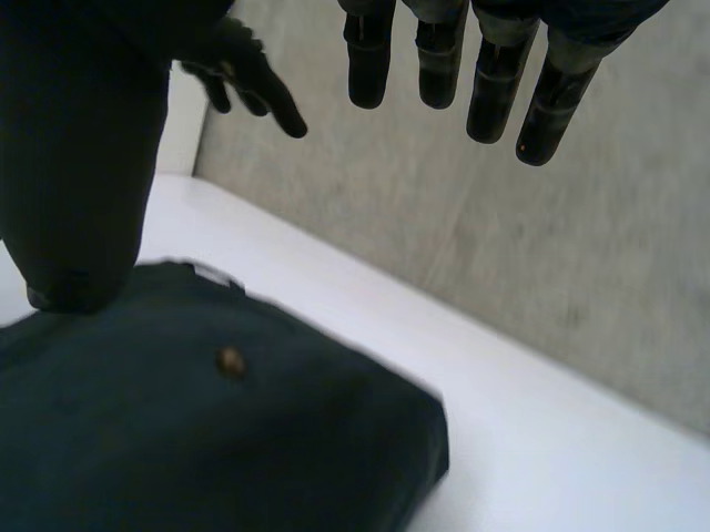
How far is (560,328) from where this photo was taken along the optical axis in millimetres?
601

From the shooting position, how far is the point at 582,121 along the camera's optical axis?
0.561 meters

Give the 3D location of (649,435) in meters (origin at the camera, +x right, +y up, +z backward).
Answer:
(0.340, -0.197, -0.493)

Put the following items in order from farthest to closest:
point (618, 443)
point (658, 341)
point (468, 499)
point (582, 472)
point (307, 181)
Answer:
point (307, 181) > point (658, 341) > point (618, 443) > point (582, 472) > point (468, 499)

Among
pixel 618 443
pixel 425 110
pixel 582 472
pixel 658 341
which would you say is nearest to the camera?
pixel 582 472

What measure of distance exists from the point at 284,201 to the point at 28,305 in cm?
53.1

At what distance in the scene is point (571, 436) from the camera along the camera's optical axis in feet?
1.410

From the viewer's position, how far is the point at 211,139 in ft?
3.017

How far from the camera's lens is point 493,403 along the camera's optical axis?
1.435ft

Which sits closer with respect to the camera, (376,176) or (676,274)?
(676,274)

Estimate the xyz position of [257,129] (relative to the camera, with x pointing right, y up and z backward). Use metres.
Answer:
(-0.181, 0.260, -0.850)

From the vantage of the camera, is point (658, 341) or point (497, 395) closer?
point (497, 395)

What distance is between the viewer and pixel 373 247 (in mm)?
742

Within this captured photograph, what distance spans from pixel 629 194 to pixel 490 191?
17.2 cm

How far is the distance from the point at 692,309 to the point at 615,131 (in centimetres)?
23.7

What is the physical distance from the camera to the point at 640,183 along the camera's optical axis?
0.536 metres

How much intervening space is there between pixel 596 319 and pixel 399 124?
40.3 centimetres

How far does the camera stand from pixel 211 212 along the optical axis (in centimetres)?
72.1

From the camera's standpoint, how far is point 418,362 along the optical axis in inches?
18.32

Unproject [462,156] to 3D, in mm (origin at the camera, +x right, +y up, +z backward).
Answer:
(165, 157, -649)

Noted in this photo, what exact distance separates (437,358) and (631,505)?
0.211m

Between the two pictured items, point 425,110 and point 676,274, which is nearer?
point 676,274

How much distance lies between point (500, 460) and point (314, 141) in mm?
603
